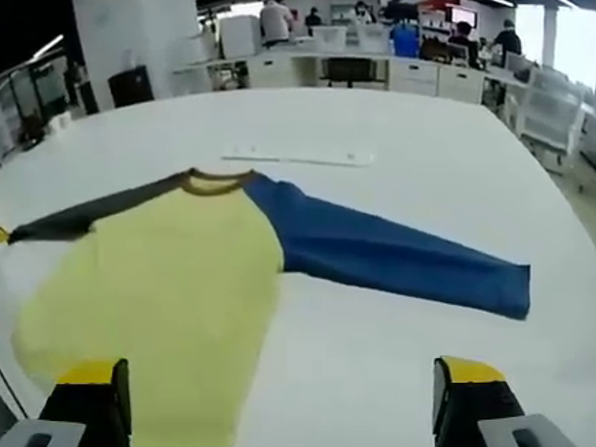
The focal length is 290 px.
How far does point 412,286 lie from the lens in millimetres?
288

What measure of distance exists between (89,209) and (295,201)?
40.1cm

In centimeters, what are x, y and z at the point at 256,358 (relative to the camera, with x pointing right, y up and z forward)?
(-3.6, -12.0, 23.6)

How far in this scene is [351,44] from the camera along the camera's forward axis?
210.5cm

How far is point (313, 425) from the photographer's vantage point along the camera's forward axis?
18.7 centimetres

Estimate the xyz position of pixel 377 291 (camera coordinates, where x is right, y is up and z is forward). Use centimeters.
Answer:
(8.4, -7.1, 28.9)

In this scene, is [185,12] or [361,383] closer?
[361,383]

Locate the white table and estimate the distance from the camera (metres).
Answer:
(424,126), 0.653 metres

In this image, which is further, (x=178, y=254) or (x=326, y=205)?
(x=326, y=205)

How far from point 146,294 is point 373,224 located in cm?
29.4

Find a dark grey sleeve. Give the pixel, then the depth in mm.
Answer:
[96,215], 434 mm

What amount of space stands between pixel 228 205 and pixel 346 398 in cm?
30.9

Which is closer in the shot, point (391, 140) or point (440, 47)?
point (391, 140)

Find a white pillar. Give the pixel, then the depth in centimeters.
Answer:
[130,10], 188.3 centimeters

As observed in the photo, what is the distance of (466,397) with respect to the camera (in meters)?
0.07

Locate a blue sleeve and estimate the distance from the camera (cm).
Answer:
(397, 256), 32.2 cm

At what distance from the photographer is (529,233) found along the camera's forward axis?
0.34m

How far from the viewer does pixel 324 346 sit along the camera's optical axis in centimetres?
24.4

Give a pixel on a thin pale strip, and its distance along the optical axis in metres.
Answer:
(298, 157), 0.536 metres

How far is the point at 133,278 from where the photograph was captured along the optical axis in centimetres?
31.6

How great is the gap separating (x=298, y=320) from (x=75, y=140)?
1.20 m

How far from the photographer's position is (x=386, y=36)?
190.3cm
